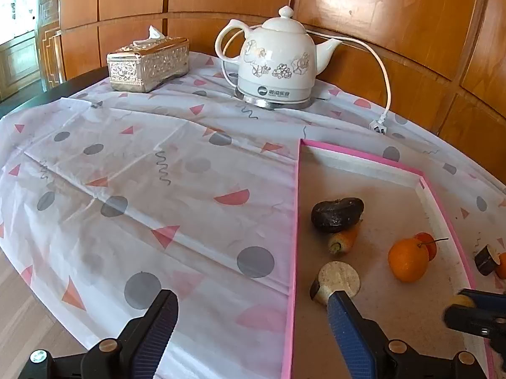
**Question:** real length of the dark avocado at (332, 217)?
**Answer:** 48 millimeters

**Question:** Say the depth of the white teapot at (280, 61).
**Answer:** 371 millimeters

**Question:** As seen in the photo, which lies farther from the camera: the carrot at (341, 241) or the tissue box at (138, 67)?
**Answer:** the tissue box

